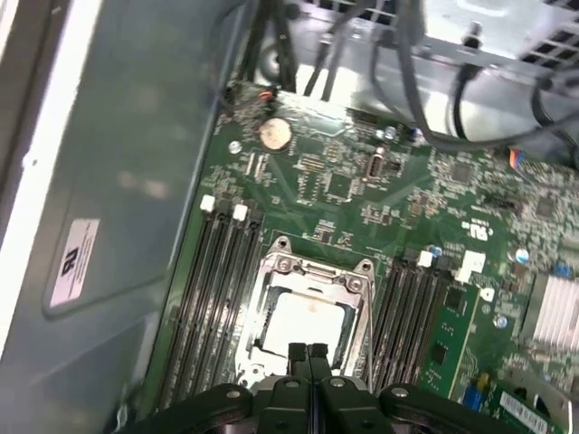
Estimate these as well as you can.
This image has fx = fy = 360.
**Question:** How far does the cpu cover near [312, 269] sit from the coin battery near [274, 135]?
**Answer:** The vector from the coin battery to the cpu cover has a length of 8.8 cm.

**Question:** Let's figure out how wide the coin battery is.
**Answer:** In reality, the coin battery is 2.1 cm wide.

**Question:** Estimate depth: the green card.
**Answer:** The depth at the green card is 20.5 cm.

